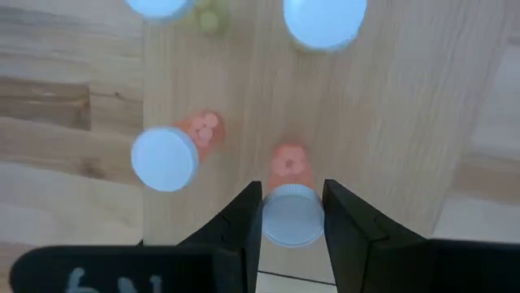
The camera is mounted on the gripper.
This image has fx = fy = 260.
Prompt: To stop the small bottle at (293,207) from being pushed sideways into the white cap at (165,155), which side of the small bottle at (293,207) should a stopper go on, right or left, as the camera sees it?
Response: left

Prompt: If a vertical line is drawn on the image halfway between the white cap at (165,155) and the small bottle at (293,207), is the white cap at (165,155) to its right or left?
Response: left

